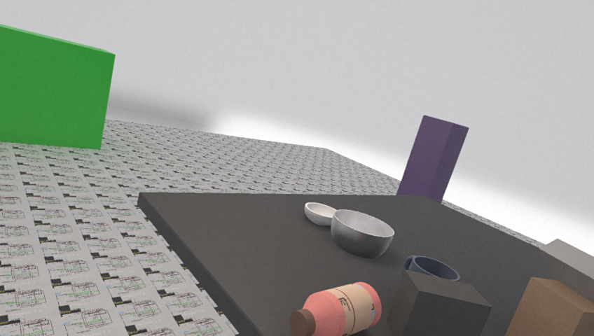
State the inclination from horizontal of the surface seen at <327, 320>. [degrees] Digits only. 62
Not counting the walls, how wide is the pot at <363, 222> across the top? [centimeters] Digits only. 12.3
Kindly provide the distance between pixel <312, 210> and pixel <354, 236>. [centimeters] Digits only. 18.9
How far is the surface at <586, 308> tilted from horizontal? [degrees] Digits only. 1
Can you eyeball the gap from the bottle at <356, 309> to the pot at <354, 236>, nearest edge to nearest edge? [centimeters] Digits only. 19.6
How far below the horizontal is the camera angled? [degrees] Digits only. 12
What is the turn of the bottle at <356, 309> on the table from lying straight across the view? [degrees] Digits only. 41
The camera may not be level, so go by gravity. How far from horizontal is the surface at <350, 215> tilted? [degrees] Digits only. 87
